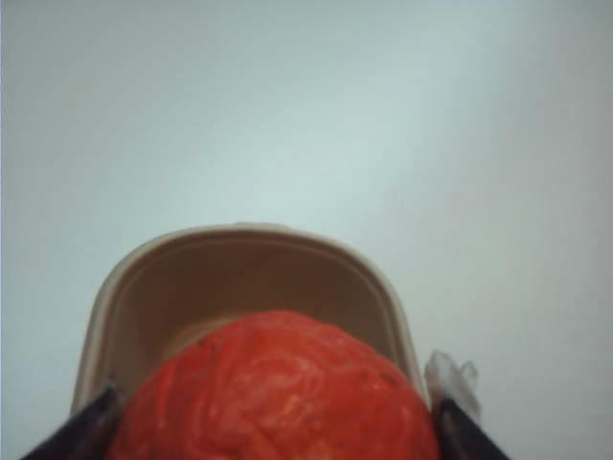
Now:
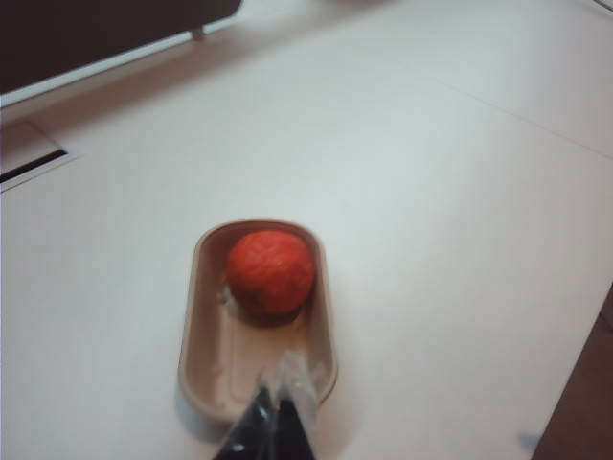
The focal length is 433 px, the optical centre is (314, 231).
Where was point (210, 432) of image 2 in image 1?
out of view
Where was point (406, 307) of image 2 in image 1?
[526, 415]
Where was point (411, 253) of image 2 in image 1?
[512, 297]
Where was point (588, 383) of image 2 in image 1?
out of view
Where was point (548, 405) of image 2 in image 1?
out of view
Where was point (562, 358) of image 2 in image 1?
out of view
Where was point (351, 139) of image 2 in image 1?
[387, 84]
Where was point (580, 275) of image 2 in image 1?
out of view
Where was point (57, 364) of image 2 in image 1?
out of view
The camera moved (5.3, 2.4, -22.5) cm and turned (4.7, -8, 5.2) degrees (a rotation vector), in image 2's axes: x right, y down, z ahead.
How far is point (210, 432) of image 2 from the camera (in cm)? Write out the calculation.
Match in image 1: out of view, so can't triangulate
Depth ≈ 32.3 cm
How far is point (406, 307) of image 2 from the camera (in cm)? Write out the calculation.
Match in image 1: (526, 415)
Lens distortion: small
Corrected for the turn = (526, 415) rotated by (-4.7, 8, -5.2) degrees = (638, 452)
Parallax in x = 638 - 406 = 232 px
Pixels from centre = 638 - 314 = 324 px
Depth = (focal length · move right - pixels from centre · move ahead) / parallax = (433 · 5.3 - 324 · (-22.5)) / 232 = (2294.9 - (-7290)) / 232 = 9584.9 / 232 = 41.3 cm
